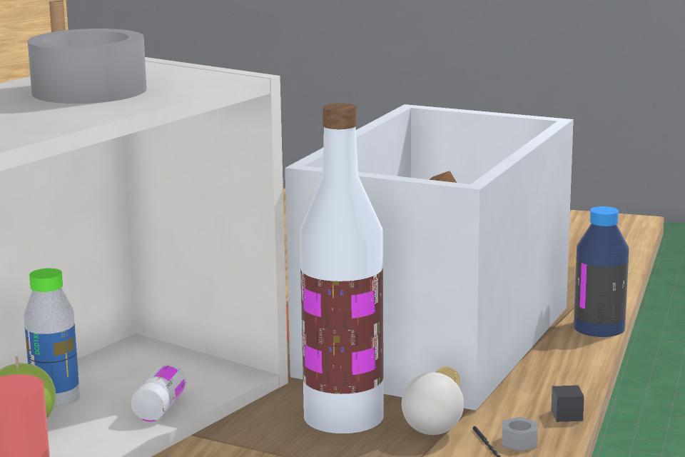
Tell me how far into the scene the bottle near (601, 276) sits, measured from the camera.
a. 315cm b. 36cm c. 154cm d. 75cm
Answer: c
Estimate the distance from the camera to the battery near (158, 393).
a. 76cm b. 25cm c. 132cm d. 44cm
Answer: c
Check: point (4, 325) nearer than 70cm to camera?
a. No b. Yes
Answer: a
Along the viewing direction, how far away is point (402, 33)?
a. 405cm b. 797cm
Answer: a
Camera-to-point (335, 160) range?
a. 309cm b. 82cm c. 128cm d. 199cm
Answer: c
does the camera sit more than 60cm from point (340, 233)
a. Yes b. No
Answer: a
I'd like to know which is nearer the camera: point (130, 3) or point (231, 362).
a. point (231, 362) b. point (130, 3)
Answer: a
